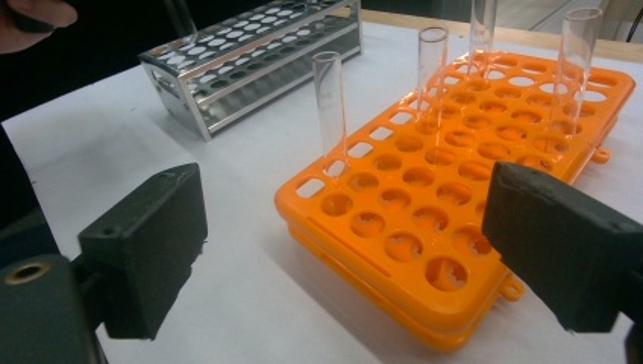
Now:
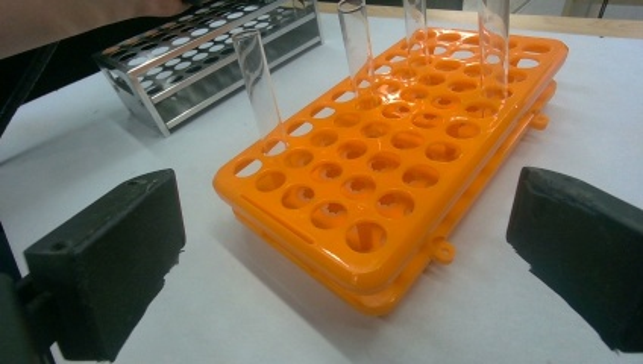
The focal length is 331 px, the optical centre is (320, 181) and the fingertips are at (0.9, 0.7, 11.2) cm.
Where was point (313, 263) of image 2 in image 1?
[389, 296]
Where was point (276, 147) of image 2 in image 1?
[335, 167]
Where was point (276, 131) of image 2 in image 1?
[337, 150]
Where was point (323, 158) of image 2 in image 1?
[390, 184]
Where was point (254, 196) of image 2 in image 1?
[321, 220]
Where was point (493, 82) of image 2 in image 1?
[560, 114]
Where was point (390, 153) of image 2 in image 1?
[459, 185]
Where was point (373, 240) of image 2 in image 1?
[441, 273]
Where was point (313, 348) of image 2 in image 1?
out of view
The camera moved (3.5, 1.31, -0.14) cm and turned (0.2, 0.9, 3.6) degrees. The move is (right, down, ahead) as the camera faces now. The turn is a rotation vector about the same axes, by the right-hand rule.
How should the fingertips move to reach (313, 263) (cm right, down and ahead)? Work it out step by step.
In image 1: (389, 296)
Lens distortion: small
Without the rotation = (389, 296) rotated by (-0.2, -0.9, -3.6) degrees = (391, 293)
Shift in x = 391 − 313 = 78 px
Pixels from centre = 391 − 320 = 71 px
Depth = (focal length × move right − pixels from centre × move ahead) ÷ shift = (331 × 3.5 − 71 × (-0.14)) ÷ 78 = (1158.5 − (-9.94)) ÷ 78 = 1168.44 ÷ 78 = 15.0 cm
Right of the camera = (x − centre x) × depth ÷ focal length = (313 − 320) × 15.0 ÷ 331 = -0.3 cm
Down from the camera = (y − centre y) × depth ÷ focal length = (263 − 181) × 15.0 ÷ 331 = 3.7 cm
Offset = (right, down, depth) − fingertips = (-0.3, 3.7, 15.0) − (0.9, 0.7, 11.2) = (-1.2, 3.0, 3.8) cm
Is that point where the fingertips would close? no
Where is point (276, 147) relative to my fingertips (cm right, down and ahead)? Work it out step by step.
In image 1: (335, 167)
Lens distortion: small
Without the rotation = (335, 167) rotated by (-0.2, -0.9, -3.6) degrees = (329, 167)
Shift in x = 329 − 276 = 53 px
Pixels from centre = 329 − 320 = 9 px
Depth = (focal length × move right − pixels from centre × move ahead) ÷ shift = (331 × 3.5 − 9 × (-0.14)) ÷ 53 = (1158.5 − (-1.26)) ÷ 53 = 1159.76 ÷ 53 = 21.9 cm
Right of the camera = (x − centre x) × depth ÷ focal length = (276 − 320) × 21.9 ÷ 331 = -2.9 cm
Down from the camera = (y − centre y) × depth ÷ focal length = (147 − 181) × 21.9 ÷ 331 = -2.2 cm
Offset = (right, down, depth) − fingertips = (-2.9, -2.2, 21.9) − (0.9, 0.7, 11.2) = (-3.8, -2.9, 10.7) cm
Is that point where the fingertips would close? no
